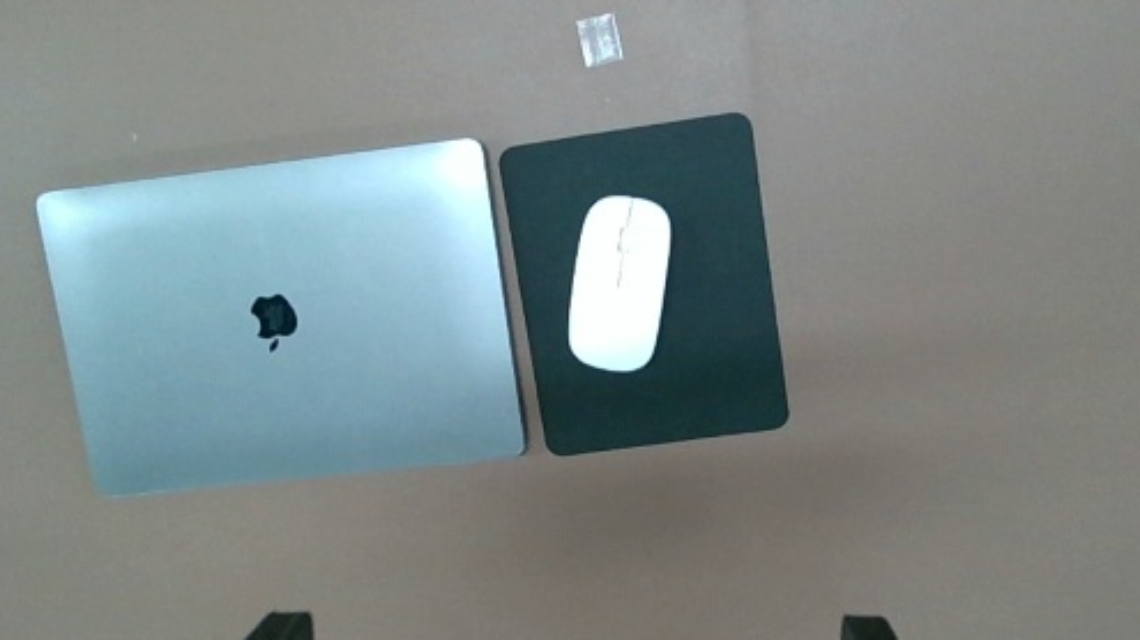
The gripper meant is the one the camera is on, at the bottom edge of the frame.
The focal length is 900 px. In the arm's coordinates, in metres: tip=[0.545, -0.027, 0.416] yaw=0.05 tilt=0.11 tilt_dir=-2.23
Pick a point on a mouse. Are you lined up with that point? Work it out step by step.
Mouse: at (622, 284)
Going straight down, the gripper lands at: (664, 289)
Error right in the image ≈ -0.026 m
Error up in the image ≈ 0.003 m
Image right, in the arm's axes = (cos(yaw), sin(yaw)) = (cos(0.05), sin(0.05)) = (0.999, 0.050)
Image up, in the arm's axes = (-sin(yaw), cos(yaw)) = (-0.050, 0.999)
Move = error right × image right + error up × image up = -0.026 × (0.999, 0.050) + 0.003 × (-0.050, 0.999) = (-0.026, 0.002) m
Target = tip + move = (0.545, -0.027) + (-0.026, 0.002) = (0.519, -0.025) m
Length of the move = √((-0.026)² + 0.002²) = 0.026 m
Lined up (within 0.02 m)? 0.026 ≥ 0.02, so no
